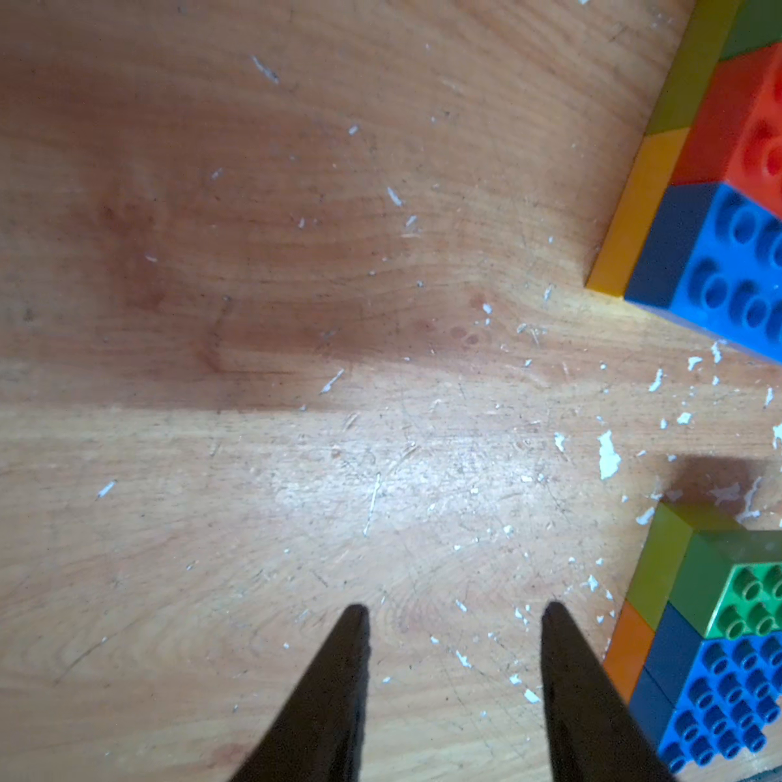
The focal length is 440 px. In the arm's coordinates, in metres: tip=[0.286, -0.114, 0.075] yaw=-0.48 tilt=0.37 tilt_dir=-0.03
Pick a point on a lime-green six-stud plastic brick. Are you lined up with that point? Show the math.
Lime-green six-stud plastic brick: pixel (754, 584)
Going straight down, the gripper lands at: (395, 484)
Gap right in the image ~ 0.124 m
Gap up in the image ~ -0.041 m
Image right, in the arm's axes = (cos(yaw), sin(yaw)) = (cos(-0.48), sin(-0.48)) = (0.887, -0.462)
Image up, in the arm's axes = (-sin(yaw), cos(yaw)) = (0.462, 0.887)
Move = gap right * image right + gap up * image up = 0.124 * (0.887, -0.462) + (-0.041) * (0.462, 0.887) = (0.091, -0.094) m
Target = tip + move = (0.286, -0.114) + (0.091, -0.094) = (0.377, -0.208) m
Distance to move = sqrt(0.091**2 + (-0.094)**2) = 0.131 m
Lined up (within 0.02 m)? 0.131 >= 0.02, so no
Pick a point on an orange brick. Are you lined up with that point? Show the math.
Orange brick: pixel (632, 633)
Going straight down, the gripper lands at: (395, 484)
Gap right in the image ~ 0.102 m
Gap up in the image ~ -0.086 m
Image right, in the arm's axes = (cos(yaw), sin(yaw)) = (cos(-0.48), sin(-0.48)) = (0.887, -0.462)
Image up, in the arm's axes = (-sin(yaw), cos(yaw)) = (0.462, 0.887)
Move = gap right * image right + gap up * image up = 0.102 * (0.887, -0.462) + (-0.086) * (0.462, 0.887) = (0.051, -0.123) m
Target = tip + move = (0.286, -0.114) + (0.051, -0.123) = (0.337, -0.237) m
Distance to move = sqrt(0.051**2 + (-0.123)**2) = 0.133 m
Lined up (within 0.02 m)? 0.133 >= 0.02, so no
